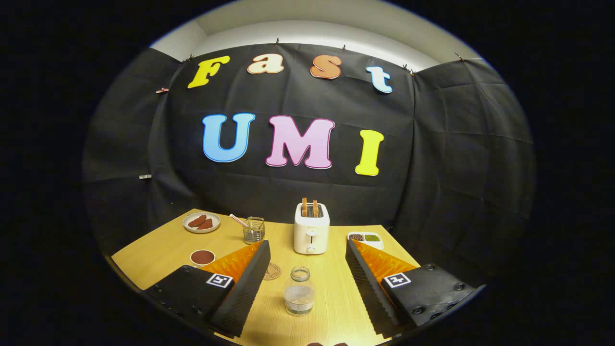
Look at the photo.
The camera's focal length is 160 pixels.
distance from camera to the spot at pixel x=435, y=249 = 66 cm
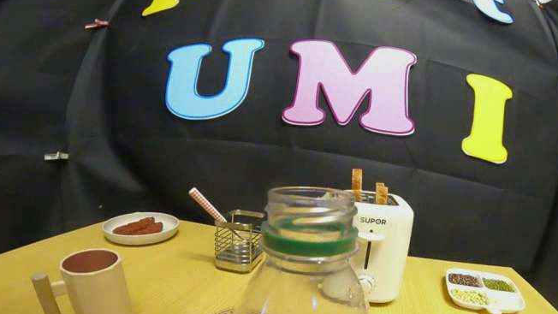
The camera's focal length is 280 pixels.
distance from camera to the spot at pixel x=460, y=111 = 62 cm
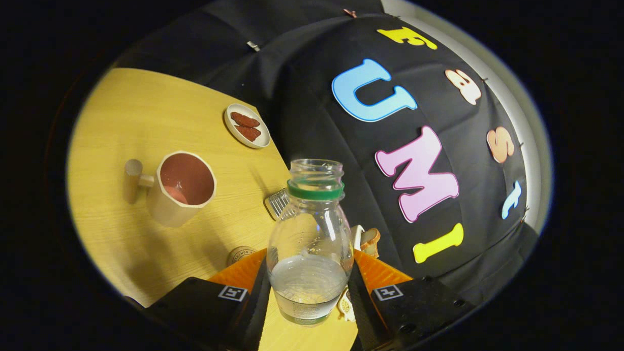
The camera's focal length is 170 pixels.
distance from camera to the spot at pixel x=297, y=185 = 9 cm
